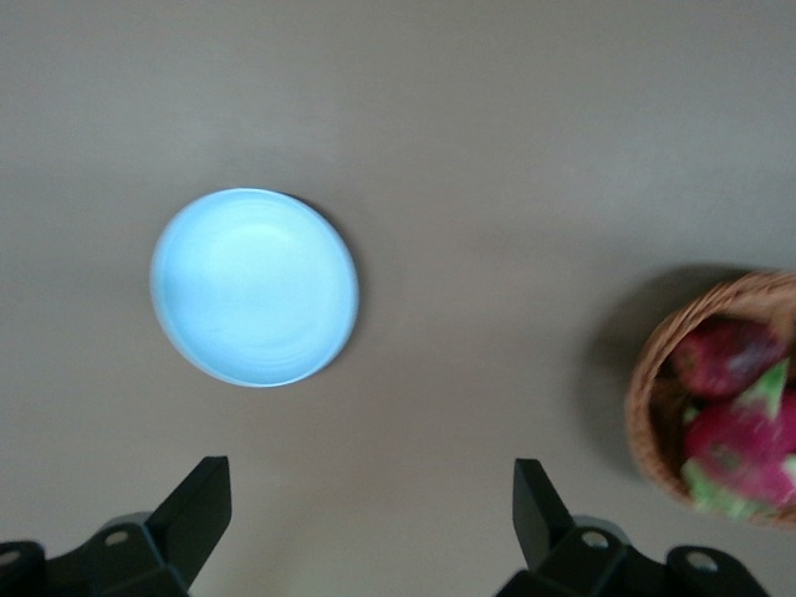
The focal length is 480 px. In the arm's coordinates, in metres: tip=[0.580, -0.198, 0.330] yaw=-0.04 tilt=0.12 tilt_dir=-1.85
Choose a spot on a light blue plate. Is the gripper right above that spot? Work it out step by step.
Light blue plate: pixel (255, 291)
Spot straight below the gripper: (401, 298)
Offset right in the picture ~ -0.147 m
Offset up in the picture ~ 0.010 m
Picture right, in the arm's axes = (cos(yaw), sin(yaw)) = (cos(-0.04), sin(-0.04)) = (0.999, -0.040)
Picture up, in the arm's axes = (-sin(yaw), cos(yaw)) = (0.040, 0.999)
Move = offset right * picture right + offset up * picture up = -0.147 * (0.999, -0.040) + 0.010 * (0.040, 0.999) = (-0.146, 0.016) m
New position = tip + move = (0.580, -0.198) + (-0.146, 0.016) = (0.434, -0.182) m
Distance to move = sqrt((-0.146)**2 + 0.016**2) = 0.147 m
Lined up (within 0.02 m)? 0.147 >= 0.02, so no
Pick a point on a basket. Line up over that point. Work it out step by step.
Basket: pixel (761, 295)
Spot straight below the gripper: (401, 298)
Offset right in the picture ~ 0.315 m
Offset up in the picture ~ 0.013 m
Picture right, in the arm's axes = (cos(yaw), sin(yaw)) = (cos(-0.04), sin(-0.04)) = (0.999, -0.040)
Picture up, in the arm's axes = (-sin(yaw), cos(yaw)) = (0.040, 0.999)
Move = offset right * picture right + offset up * picture up = 0.315 * (0.999, -0.040) + 0.013 * (0.040, 0.999) = (0.315, 0.000) m
New position = tip + move = (0.580, -0.198) + (0.315, 0.000) = (0.895, -0.198) m
Distance to move = sqrt(0.315**2 + 0.000**2) = 0.315 m
Lined up already (within 0.02 m)? 0.315 >= 0.02, so no
